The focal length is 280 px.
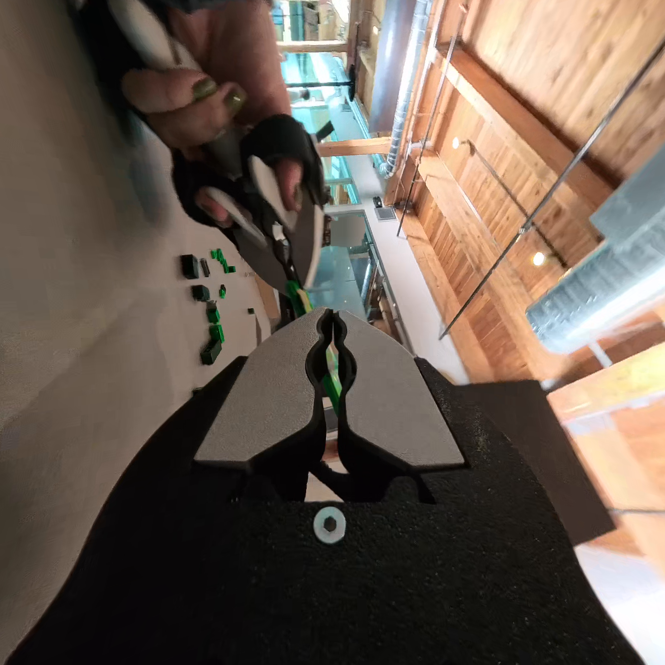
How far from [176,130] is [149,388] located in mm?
132

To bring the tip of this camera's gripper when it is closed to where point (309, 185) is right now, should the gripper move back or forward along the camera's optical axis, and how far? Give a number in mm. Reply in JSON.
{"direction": "forward", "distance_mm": 36}

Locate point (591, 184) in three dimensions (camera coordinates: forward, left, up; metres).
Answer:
(2.322, -2.154, 1.235)

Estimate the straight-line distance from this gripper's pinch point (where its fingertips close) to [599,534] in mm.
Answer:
675

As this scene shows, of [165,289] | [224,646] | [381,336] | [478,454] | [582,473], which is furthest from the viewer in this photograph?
[582,473]

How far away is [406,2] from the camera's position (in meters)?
3.361

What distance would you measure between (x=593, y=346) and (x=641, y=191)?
111.4 cm

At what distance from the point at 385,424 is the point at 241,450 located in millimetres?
36

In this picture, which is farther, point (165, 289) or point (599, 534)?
point (599, 534)

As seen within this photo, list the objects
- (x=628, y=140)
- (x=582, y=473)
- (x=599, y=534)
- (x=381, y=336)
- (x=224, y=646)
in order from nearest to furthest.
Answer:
(x=224, y=646) → (x=381, y=336) → (x=599, y=534) → (x=582, y=473) → (x=628, y=140)

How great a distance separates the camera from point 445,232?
4.850 meters

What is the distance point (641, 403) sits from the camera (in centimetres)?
197.3

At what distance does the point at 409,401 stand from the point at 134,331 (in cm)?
13.5

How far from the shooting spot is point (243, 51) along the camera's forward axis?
0.140m

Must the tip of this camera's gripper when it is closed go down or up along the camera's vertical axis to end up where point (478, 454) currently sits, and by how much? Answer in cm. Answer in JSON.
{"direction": "down", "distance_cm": 3.8}

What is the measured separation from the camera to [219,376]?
86mm

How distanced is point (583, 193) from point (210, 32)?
10.301 ft

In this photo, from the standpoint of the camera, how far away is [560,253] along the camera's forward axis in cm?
288.9

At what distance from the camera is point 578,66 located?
246.2 centimetres

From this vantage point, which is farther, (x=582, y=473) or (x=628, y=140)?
(x=628, y=140)

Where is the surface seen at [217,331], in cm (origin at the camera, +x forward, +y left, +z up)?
(25.0, 10.3, 0.0)

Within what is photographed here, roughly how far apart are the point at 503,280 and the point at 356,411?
398.6cm

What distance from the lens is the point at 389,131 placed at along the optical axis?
4.919m

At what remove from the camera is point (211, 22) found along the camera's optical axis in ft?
0.440

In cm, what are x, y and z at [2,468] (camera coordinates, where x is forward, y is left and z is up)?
(7.3, 8.6, -3.6)

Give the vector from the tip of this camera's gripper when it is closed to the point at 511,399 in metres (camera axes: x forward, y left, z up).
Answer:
(0.432, -0.368, -0.149)

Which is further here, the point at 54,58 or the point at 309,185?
the point at 309,185
